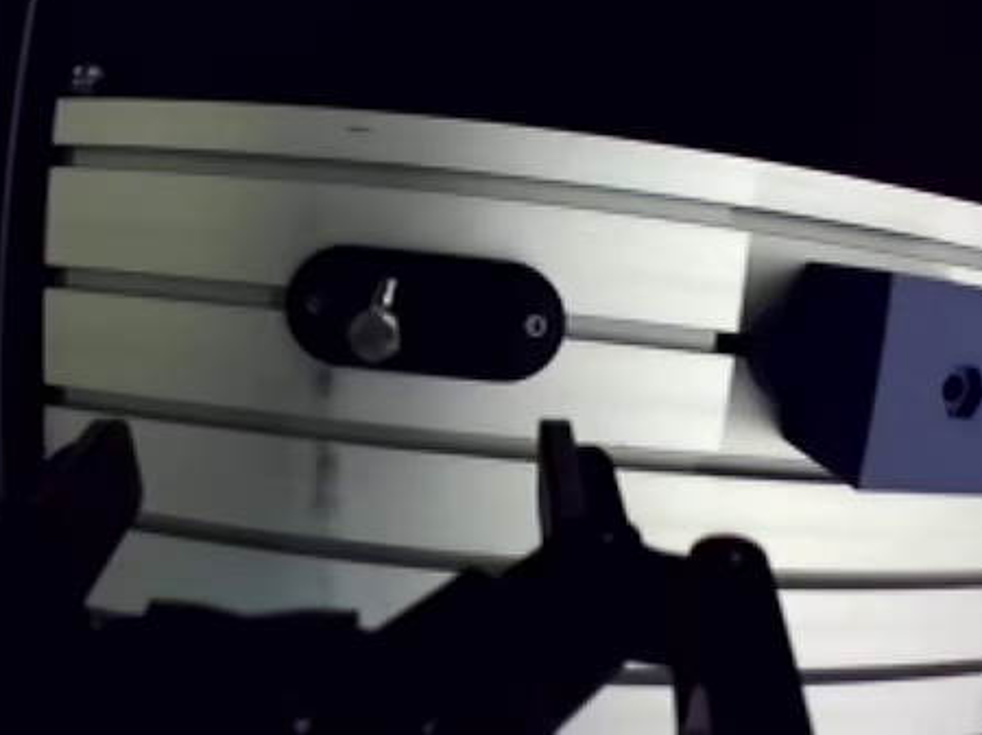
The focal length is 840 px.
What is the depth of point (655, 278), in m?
0.318
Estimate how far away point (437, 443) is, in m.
0.329
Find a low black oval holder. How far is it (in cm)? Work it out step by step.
Position in the image: (422, 323)
Edges: (286, 299), (563, 328)
Size in the image = √((563 - 286)² + (328 - 299)²) = 279 px
True size ≈ 10.4 cm
Distance = focal length × true size / size in the image = 840 × 10.4 / 279 = 31.3 cm
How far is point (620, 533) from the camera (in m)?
0.124
